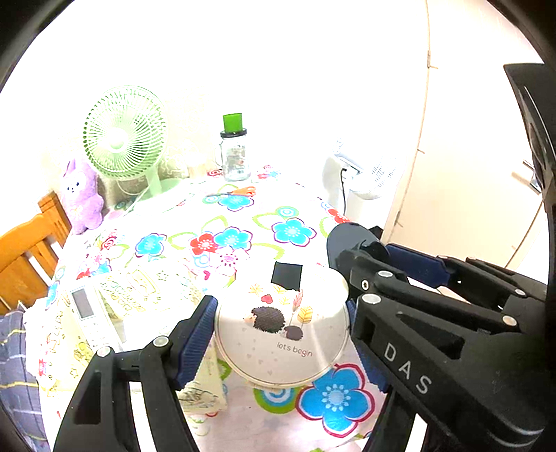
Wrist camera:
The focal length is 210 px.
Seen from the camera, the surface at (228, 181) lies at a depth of 57.1 centimeters.
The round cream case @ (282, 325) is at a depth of 10.6 centimeters.
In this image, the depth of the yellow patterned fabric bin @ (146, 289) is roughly 21.7 centimeters.
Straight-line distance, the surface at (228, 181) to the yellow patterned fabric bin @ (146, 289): 42.2 centimeters.
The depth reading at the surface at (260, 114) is 60.9 centimeters.
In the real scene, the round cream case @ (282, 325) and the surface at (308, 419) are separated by 15.9 centimeters, point to point.
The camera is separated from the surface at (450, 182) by 81.6 centimeters.
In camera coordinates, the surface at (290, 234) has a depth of 39.2 centimeters.
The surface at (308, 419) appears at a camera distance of 16.8 centimeters.
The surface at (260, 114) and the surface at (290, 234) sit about 47.0 centimeters from each other.
